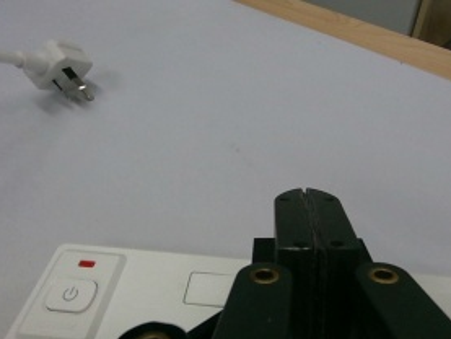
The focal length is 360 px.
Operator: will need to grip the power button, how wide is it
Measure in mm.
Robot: 13mm
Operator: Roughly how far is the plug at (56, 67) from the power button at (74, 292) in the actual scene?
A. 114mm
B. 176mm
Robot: B
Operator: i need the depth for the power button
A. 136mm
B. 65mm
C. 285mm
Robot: A
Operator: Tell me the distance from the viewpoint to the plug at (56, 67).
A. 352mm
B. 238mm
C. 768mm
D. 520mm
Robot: B
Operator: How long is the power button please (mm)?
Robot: 18mm
